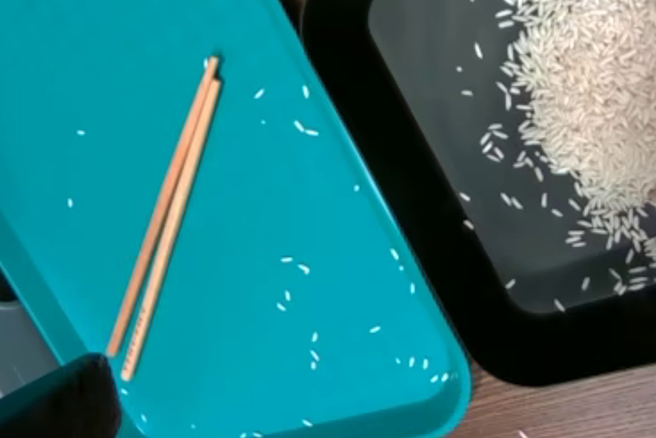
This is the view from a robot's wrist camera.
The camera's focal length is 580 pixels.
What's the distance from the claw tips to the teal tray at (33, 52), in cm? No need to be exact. 34
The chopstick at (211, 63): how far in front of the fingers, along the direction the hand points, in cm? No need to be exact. 22
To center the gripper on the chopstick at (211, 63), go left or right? left
